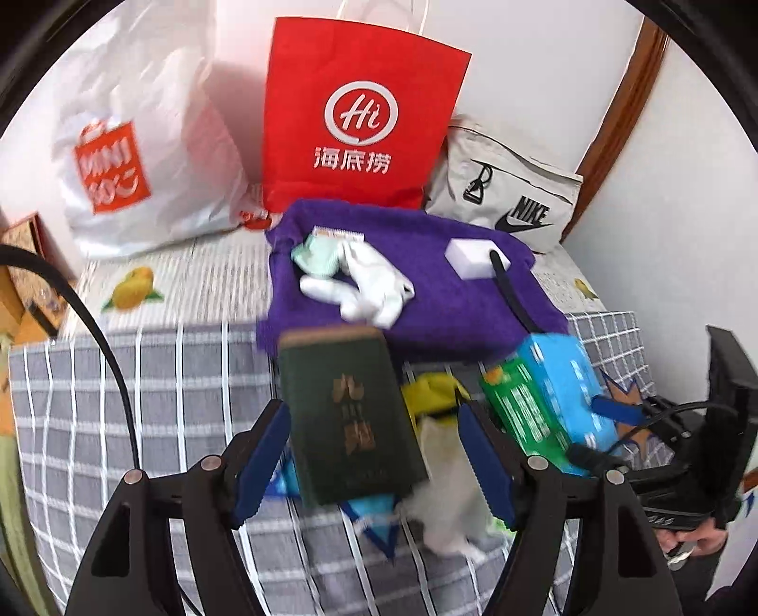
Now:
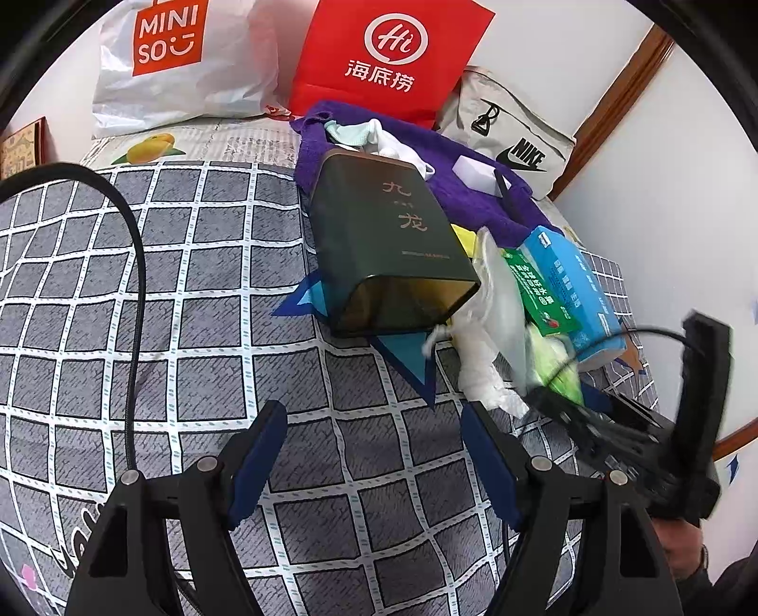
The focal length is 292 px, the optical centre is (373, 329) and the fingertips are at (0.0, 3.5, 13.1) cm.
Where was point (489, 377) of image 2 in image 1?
[452, 538]
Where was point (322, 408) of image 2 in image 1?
[300, 570]
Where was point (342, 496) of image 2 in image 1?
out of view
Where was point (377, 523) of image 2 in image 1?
out of view
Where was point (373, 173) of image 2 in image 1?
[324, 361]
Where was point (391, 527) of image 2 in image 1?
out of view
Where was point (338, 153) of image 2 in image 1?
[287, 346]
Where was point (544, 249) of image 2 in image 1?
[537, 365]
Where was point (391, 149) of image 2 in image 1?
[361, 280]
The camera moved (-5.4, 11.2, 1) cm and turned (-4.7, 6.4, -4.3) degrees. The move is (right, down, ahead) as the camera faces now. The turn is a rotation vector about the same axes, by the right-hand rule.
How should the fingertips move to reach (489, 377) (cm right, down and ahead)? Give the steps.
In image 1: (452, 538)
Lens distortion: too large to triangulate
Estimated depth ≈ 17.4 cm
Right of the camera ≈ 7.4 cm
Down from the camera ≈ 3.1 cm
From the fingertips = (right, down, depth) - fingertips = (7.4, 3.1, 17.4) - (0.0, 3.5, 13.1) = (7.4, -0.4, 4.3) cm
Between the fingers? no
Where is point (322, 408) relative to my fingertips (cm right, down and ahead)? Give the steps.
In image 1: (300, 570)
Lens distortion: too large to triangulate
Estimated depth ≈ 14.2 cm
Right of the camera ≈ -2.6 cm
Down from the camera ≈ 4.0 cm
From the fingertips = (right, down, depth) - fingertips = (-2.6, 4.0, 14.2) - (0.0, 3.5, 13.1) = (-2.6, 0.5, 1.1) cm
Between the fingers? maybe
